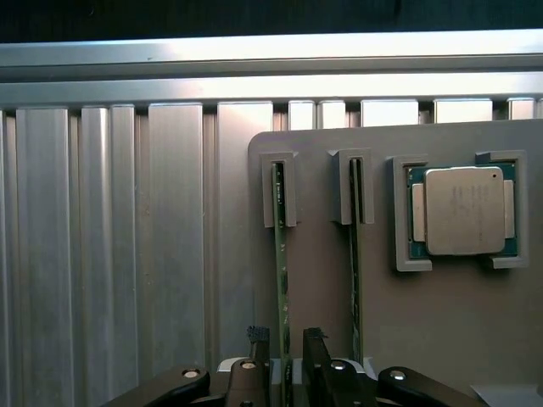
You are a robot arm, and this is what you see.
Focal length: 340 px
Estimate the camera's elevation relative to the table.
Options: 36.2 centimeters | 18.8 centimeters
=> 18.8 centimeters
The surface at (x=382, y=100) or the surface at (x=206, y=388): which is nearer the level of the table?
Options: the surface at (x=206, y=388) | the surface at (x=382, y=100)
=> the surface at (x=382, y=100)
